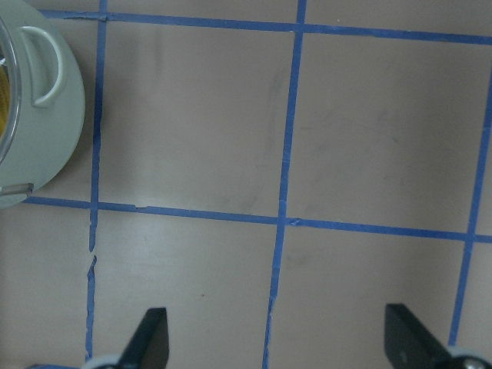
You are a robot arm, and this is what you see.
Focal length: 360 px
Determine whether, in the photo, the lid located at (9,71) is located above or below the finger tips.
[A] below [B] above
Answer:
B
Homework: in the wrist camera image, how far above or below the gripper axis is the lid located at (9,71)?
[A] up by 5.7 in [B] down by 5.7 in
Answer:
A
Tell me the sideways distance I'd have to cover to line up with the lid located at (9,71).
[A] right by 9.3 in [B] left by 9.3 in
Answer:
B
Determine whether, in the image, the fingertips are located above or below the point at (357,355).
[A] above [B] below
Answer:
A
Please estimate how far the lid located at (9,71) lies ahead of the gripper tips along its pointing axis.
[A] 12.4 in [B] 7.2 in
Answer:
B
